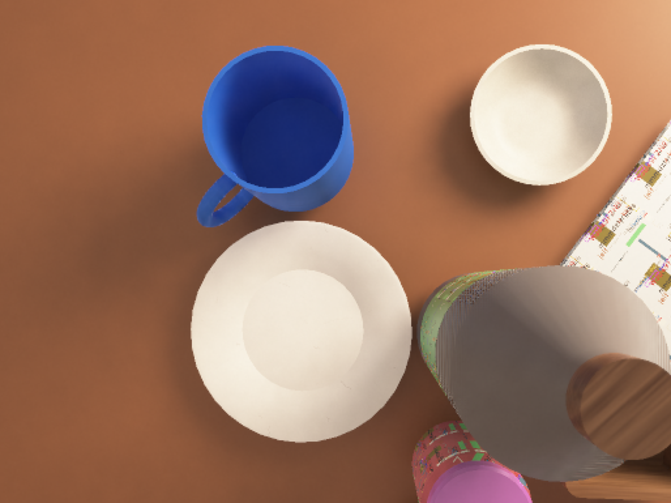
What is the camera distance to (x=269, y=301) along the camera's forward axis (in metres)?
0.52

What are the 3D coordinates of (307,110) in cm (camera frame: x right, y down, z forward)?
(-2.1, -10.3, 52.2)

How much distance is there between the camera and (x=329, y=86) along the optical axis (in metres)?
0.44

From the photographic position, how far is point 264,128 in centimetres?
52.4

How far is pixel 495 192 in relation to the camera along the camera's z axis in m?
0.52

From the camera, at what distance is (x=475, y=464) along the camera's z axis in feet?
1.29

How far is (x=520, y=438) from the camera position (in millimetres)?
254

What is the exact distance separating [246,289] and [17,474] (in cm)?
22.6

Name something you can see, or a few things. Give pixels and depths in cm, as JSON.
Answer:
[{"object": "jar", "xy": [470, 499], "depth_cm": 38.7}, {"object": "bottle", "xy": [552, 369], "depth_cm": 23.3}, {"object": "bowl", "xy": [541, 114], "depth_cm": 51.3}]

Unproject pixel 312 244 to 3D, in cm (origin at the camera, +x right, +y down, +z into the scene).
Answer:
(-1.7, -0.4, 50.9)

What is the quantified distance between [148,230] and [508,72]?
0.942 feet

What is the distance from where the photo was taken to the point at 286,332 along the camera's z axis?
20.32 inches

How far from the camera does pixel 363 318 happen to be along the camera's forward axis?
0.51 m
